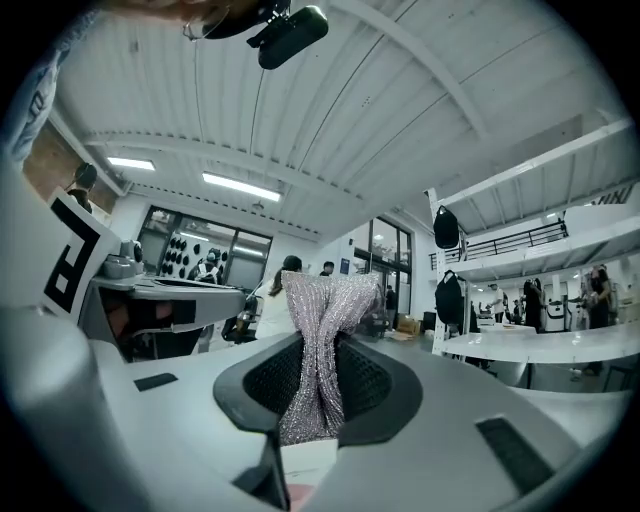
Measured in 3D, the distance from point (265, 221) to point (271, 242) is 2 ft.
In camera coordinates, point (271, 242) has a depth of 12 ft.
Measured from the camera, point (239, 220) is 11 ft away.
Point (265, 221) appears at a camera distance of 12 ft.
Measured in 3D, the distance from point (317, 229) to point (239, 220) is 6 ft.
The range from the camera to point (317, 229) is 12 ft.
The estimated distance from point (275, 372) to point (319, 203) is 9 ft.
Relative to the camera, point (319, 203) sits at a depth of 9 ft.
